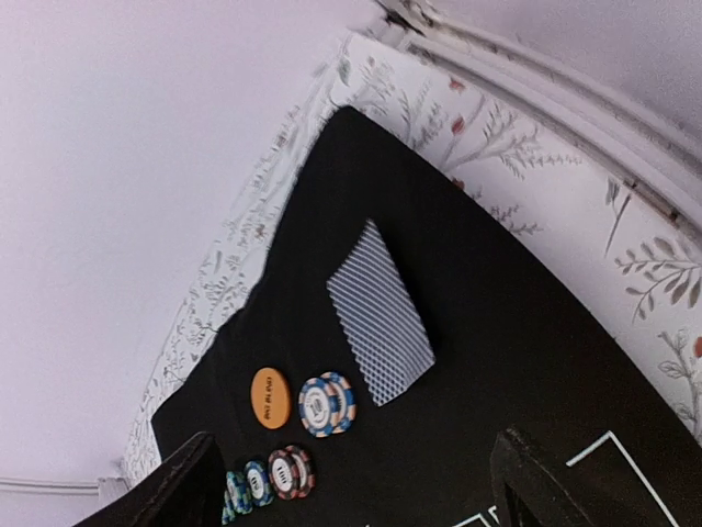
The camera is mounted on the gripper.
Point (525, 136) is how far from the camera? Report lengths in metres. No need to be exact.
approx. 0.17 metres

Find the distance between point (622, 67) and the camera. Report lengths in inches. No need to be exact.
approx. 6 inches

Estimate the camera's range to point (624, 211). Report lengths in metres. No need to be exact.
approx. 0.13 metres

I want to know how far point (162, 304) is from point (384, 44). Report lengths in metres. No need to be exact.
approx. 0.40 metres

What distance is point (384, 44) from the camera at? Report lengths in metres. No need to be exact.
approx. 0.26 metres

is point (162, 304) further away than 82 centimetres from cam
no

